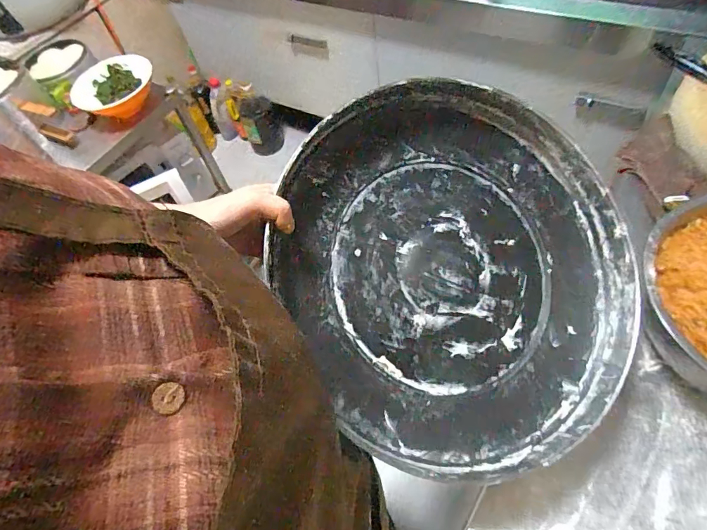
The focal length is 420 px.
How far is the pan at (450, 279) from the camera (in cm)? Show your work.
Endpoints: (450, 77), (450, 481)
True span: about 43.3 cm
Span in pixels = 481 - 77 = 404 px
Depth = focal length * true span / span in pixels = 420 * 43.3 / 404 = 45.0 cm
